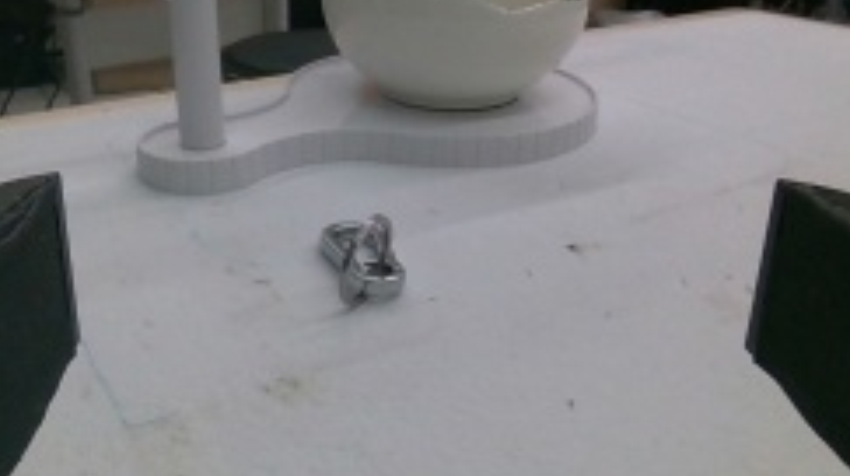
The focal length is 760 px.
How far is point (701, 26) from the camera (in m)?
0.65
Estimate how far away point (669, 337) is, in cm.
22.8
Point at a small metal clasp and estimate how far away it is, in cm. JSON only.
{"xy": [358, 260], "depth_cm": 25.9}
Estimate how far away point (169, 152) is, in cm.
33.0
